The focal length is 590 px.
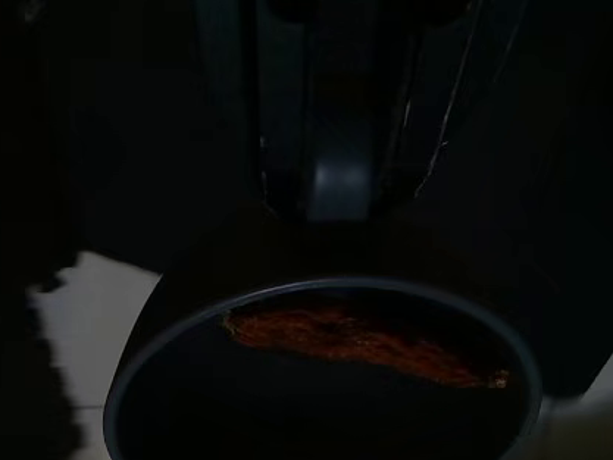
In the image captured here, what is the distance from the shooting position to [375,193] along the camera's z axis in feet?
0.277

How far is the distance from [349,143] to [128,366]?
6.4 cm

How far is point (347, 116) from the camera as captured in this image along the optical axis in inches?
2.99

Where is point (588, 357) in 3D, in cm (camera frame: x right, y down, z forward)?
(41.7, 19.0, 85.9)

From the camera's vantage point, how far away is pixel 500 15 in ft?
0.220

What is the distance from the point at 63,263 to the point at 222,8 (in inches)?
30.82

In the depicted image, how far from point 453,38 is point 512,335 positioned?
7.0cm

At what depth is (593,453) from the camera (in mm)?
914

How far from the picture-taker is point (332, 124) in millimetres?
76

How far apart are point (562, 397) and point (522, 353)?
0.859 m

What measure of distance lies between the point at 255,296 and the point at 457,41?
0.049 m

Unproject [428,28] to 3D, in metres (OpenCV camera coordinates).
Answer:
(0.013, -0.022, 0.067)

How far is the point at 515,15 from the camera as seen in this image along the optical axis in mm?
68

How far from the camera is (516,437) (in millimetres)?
158

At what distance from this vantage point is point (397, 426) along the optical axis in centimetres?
19.3

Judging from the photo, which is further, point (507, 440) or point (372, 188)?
point (507, 440)

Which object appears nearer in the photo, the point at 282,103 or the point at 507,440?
the point at 282,103

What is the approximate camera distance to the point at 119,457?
144mm

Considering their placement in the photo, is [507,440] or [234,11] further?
[507,440]

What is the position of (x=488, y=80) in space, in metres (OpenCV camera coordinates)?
(0.022, -0.018, 0.073)
